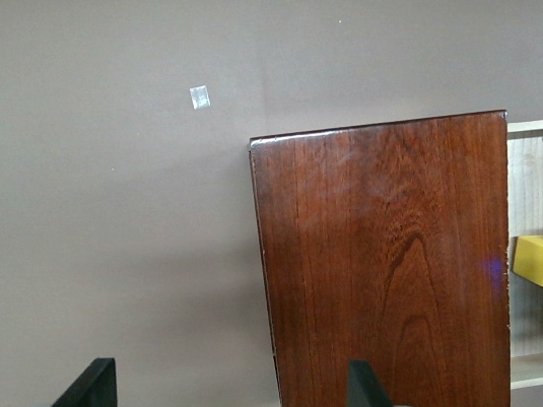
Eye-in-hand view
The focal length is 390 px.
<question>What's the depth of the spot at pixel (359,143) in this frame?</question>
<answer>approximately 39.0 cm</answer>
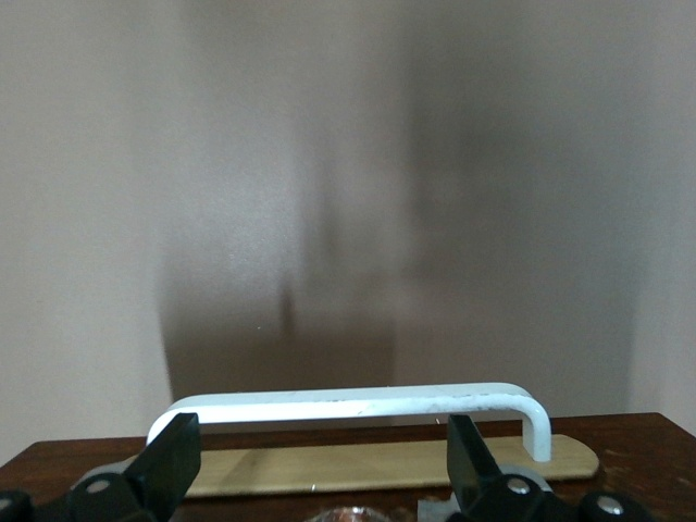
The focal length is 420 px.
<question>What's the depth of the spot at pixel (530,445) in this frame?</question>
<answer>approximately 19.5 cm</answer>
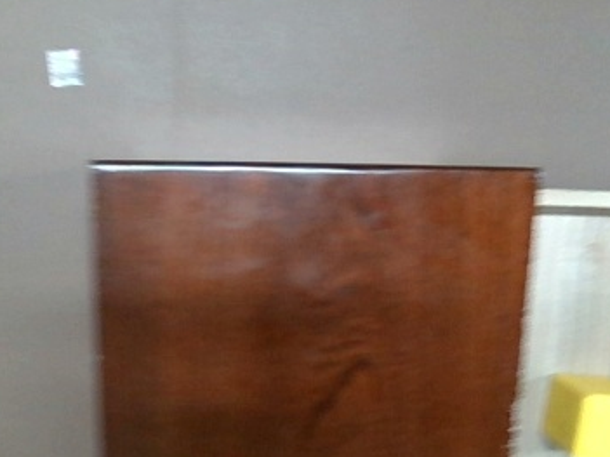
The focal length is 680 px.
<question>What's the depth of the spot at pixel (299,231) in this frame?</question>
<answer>approximately 38.7 cm</answer>
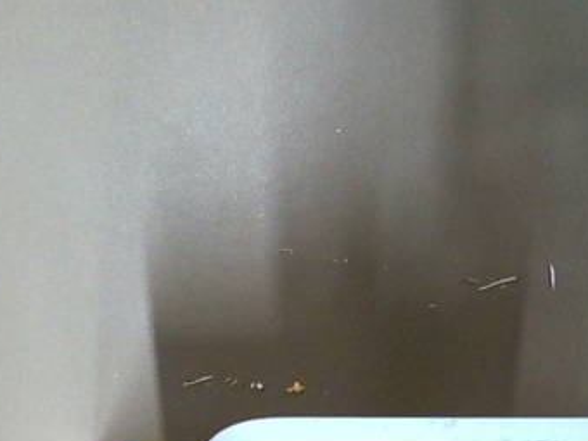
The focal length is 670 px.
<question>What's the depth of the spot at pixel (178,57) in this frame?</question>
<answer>approximately 28.3 cm</answer>
